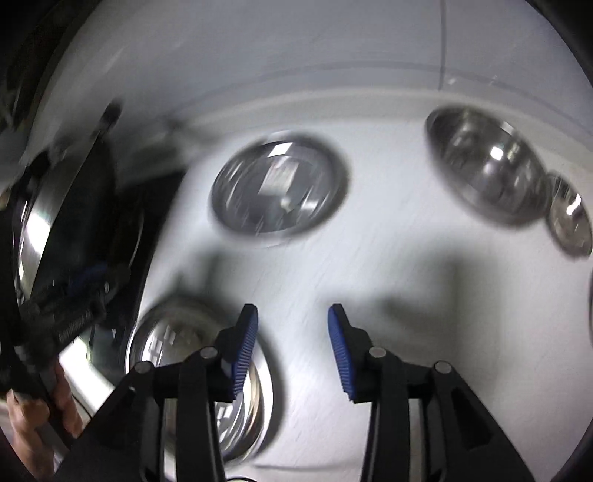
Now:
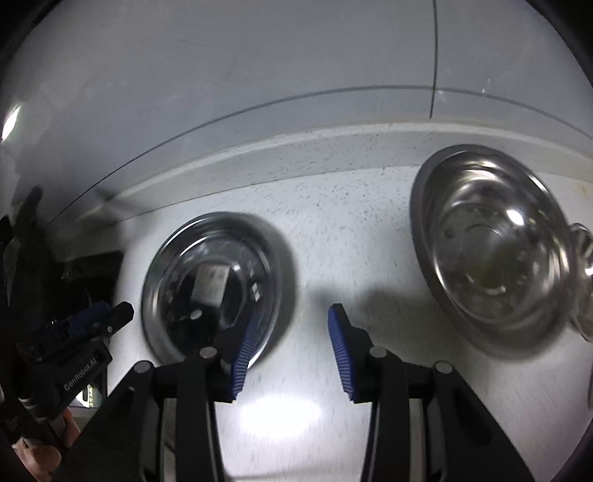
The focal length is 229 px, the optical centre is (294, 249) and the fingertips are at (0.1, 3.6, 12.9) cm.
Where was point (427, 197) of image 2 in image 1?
[436, 138]
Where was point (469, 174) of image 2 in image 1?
[464, 126]
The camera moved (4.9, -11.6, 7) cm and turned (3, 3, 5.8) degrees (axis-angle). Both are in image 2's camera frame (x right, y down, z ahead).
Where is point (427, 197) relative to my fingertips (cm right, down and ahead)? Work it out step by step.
Match in image 1: (436, 138)
Lens distortion: too large to triangulate
Estimated depth ≈ 15.2 cm
Right of the camera ≈ 10.3 cm
Down from the camera ≈ -4.1 cm
From the fingertips = (right, down, depth) − fingertips = (10.3, -4.1, 15.2) − (0.1, 3.6, 12.9) = (10.2, -7.7, 2.3) cm
Between the fingers? no
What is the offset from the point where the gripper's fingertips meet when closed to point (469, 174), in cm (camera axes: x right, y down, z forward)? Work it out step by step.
Match in image 1: (464, 126)
Lens distortion: too large to triangulate
Estimated depth ≈ 14.9 cm
Right of the camera ≈ 15.5 cm
Down from the camera ≈ -6.6 cm
From the fingertips = (right, down, depth) − fingertips = (15.5, -6.6, 14.9) − (0.1, 3.6, 12.9) = (15.4, -10.2, 2.0) cm
Between the fingers? no
